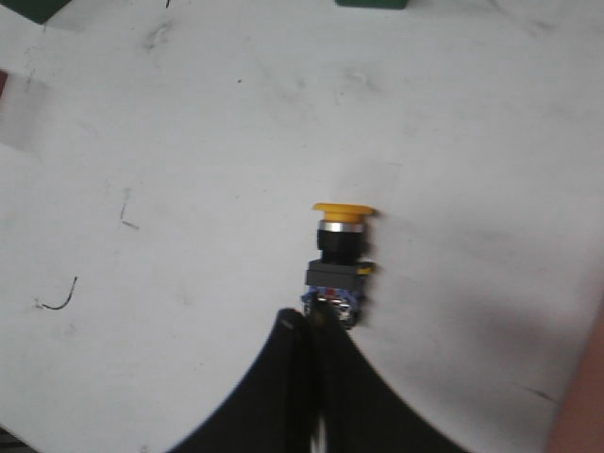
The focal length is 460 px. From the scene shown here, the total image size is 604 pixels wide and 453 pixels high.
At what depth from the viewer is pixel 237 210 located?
341 millimetres

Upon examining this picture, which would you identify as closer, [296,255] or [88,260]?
[296,255]

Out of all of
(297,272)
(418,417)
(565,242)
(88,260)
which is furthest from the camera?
(88,260)

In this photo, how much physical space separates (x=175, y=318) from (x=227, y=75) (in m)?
0.187

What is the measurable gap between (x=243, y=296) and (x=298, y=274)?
0.149 ft

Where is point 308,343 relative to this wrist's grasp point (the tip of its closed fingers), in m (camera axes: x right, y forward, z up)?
(-0.001, -0.020, 0.005)

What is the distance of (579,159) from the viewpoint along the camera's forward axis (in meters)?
0.272

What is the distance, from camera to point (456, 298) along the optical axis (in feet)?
0.947

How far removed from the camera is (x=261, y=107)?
1.115 ft

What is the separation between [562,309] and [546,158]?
3.48 inches

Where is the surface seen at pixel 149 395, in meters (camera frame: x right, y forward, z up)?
(-0.113, 0.353, -0.136)

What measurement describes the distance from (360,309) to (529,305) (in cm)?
10.0

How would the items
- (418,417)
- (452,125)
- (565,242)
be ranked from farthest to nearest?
(452,125) > (565,242) > (418,417)

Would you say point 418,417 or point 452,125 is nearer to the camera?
point 418,417

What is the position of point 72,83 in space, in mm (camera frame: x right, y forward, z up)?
(-192, 397, 112)

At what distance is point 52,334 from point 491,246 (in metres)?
0.344

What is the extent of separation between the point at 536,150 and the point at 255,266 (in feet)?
0.644

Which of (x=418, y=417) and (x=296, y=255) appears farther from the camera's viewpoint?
(x=296, y=255)

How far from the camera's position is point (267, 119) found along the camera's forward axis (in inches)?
13.30

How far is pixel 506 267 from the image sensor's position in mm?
281

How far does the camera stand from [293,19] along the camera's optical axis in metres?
0.336

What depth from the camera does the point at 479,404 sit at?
0.281 meters

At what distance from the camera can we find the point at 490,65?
0.292 m

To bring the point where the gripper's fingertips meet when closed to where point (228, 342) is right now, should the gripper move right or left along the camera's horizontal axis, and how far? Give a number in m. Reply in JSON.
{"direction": "left", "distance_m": 0.053}

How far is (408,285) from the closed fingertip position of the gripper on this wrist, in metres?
0.194

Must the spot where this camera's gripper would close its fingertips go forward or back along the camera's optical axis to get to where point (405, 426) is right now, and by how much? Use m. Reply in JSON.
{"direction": "back", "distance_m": 0.050}

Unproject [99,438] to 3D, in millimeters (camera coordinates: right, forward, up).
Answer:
(-155, 364, -173)
